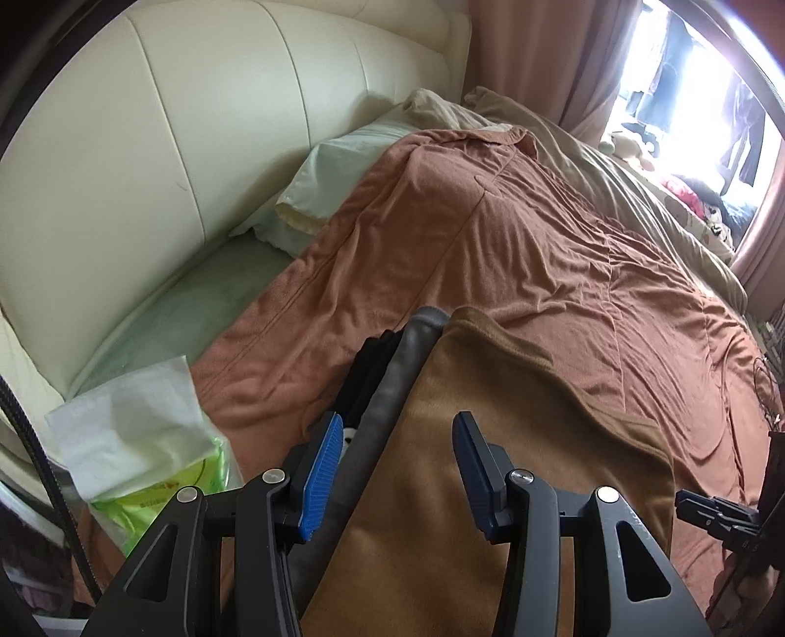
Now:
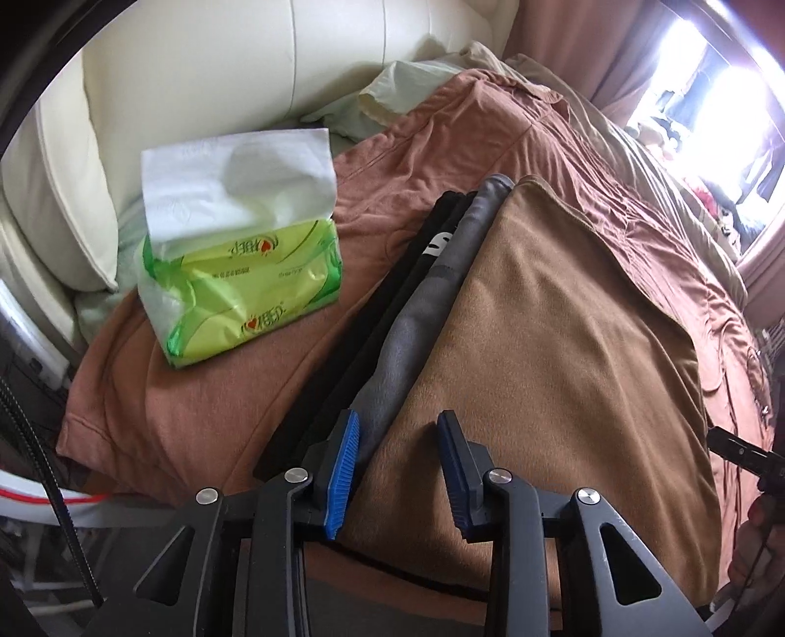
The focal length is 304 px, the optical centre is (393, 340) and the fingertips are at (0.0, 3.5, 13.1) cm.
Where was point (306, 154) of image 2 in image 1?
[171, 395]
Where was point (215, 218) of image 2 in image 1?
[120, 471]
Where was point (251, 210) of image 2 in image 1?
[146, 456]
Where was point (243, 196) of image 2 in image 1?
[136, 441]
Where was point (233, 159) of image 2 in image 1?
[115, 407]
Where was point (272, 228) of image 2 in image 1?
[170, 471]
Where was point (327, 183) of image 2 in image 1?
[197, 429]
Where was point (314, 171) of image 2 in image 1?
[182, 418]
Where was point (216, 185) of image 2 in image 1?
[111, 434]
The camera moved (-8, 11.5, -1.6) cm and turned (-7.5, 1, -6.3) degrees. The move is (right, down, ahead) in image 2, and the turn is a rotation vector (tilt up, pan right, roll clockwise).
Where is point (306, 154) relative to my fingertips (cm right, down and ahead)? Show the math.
Same point in image 1: (171, 395)
Lens distortion: too large to triangulate
Depth by eye ≈ 15.7 cm
Right of the camera ≈ -5.4 cm
Down from the camera ≈ -11.6 cm
From the fingertips = (right, down, depth) − fingertips = (-5.4, -11.6, 15.7) − (0.0, 3.5, 13.1) = (-5.4, -15.1, 2.6) cm
Is that point where the fingertips would close? no
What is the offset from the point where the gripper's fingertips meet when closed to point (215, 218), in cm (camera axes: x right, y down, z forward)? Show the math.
Same point in image 1: (120, 471)
Lens distortion: too large to triangulate
Depth by eye ≈ 13.8 cm
Right of the camera ≈ -9.9 cm
Down from the camera ≈ -6.8 cm
From the fingertips = (right, down, depth) − fingertips = (-9.9, -6.8, 13.8) − (0.0, 3.5, 13.1) = (-9.9, -10.3, 0.7) cm
Is that point where the fingertips would close? no
